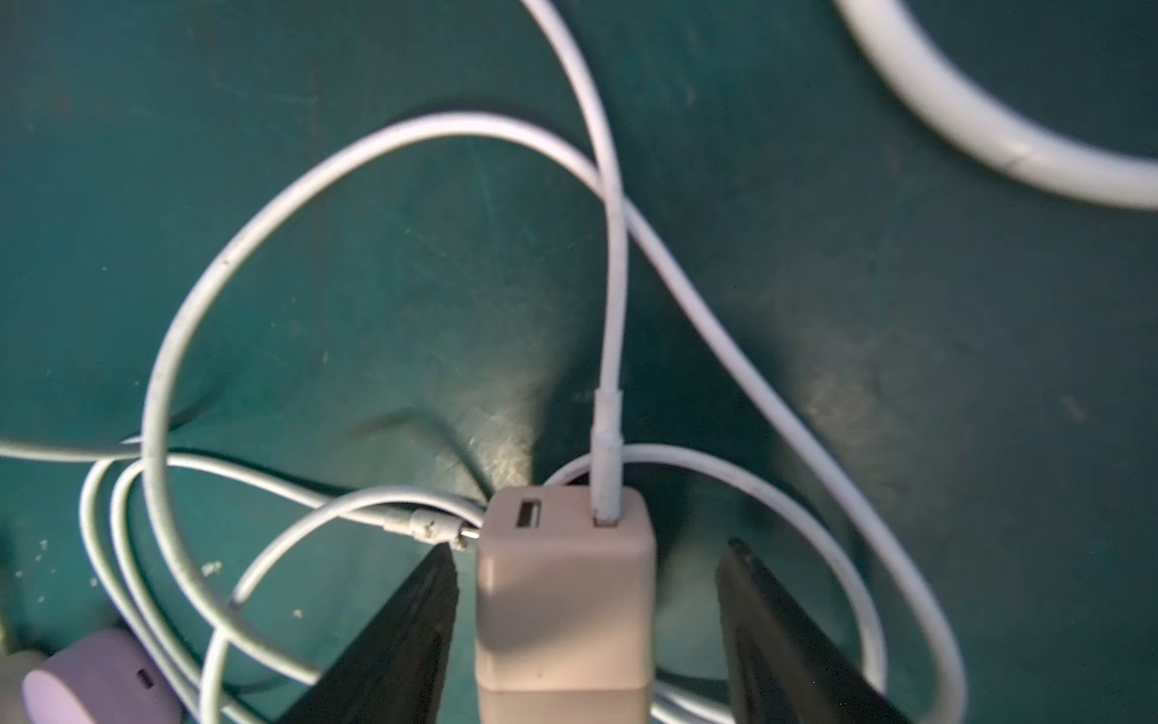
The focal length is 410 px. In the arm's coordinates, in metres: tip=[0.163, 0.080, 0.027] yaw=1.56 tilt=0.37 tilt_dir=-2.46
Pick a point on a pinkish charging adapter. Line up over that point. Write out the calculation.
Pinkish charging adapter: pixel (565, 595)
Where the gripper would land: (601, 573)
Error right in the picture ~ -0.005 m
Error up in the picture ~ 0.003 m
Picture right, in the arm's axes = (cos(yaw), sin(yaw)) = (cos(1.56), sin(1.56)) = (0.011, 1.000)
Picture up, in the arm's axes = (-sin(yaw), cos(yaw)) = (-1.000, 0.011)
Move = error right * picture right + error up * picture up = -0.005 * (0.011, 1.000) + 0.003 * (-1.000, 0.011) = (-0.003, -0.005) m
New position = tip + move = (0.163, 0.080) + (-0.003, -0.005) = (0.160, 0.075) m
Distance to move = sqrt((-0.003)**2 + (-0.005)**2) = 0.006 m
Lined up already (within 0.02 m)? 0.006 < 0.02, so yes
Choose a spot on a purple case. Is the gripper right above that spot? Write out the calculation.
Purple case: pixel (94, 683)
Where the gripper would land: (601, 573)
Error right in the picture ~ -0.214 m
Error up in the picture ~ -0.095 m
Picture right, in the arm's axes = (cos(yaw), sin(yaw)) = (cos(1.56), sin(1.56)) = (0.011, 1.000)
Picture up, in the arm's axes = (-sin(yaw), cos(yaw)) = (-1.000, 0.011)
Move = error right * picture right + error up * picture up = -0.214 * (0.011, 1.000) + (-0.095) * (-1.000, 0.011) = (0.093, -0.215) m
New position = tip + move = (0.163, 0.080) + (0.093, -0.215) = (0.256, -0.135) m
Distance to move = sqrt(0.093**2 + (-0.215)**2) = 0.234 m
Lined up (within 0.02 m)? 0.234 >= 0.02, so no
